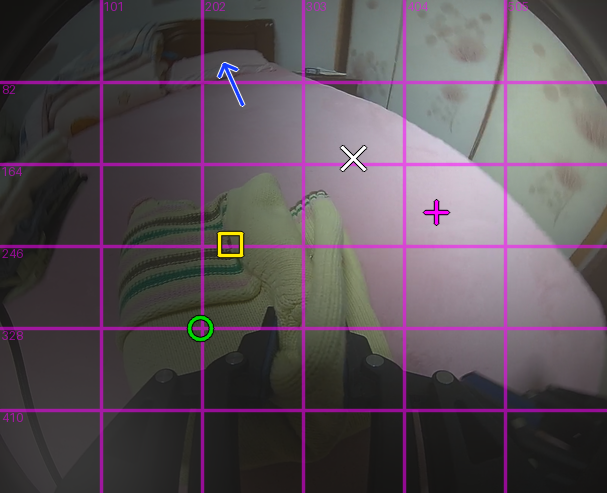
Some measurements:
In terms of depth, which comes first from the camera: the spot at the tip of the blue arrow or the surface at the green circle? surface at the green circle
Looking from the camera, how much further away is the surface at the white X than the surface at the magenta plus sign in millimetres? 80
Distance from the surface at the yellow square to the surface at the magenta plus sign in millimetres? 245
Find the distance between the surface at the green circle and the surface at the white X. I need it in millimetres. 325
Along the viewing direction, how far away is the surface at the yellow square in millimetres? 155
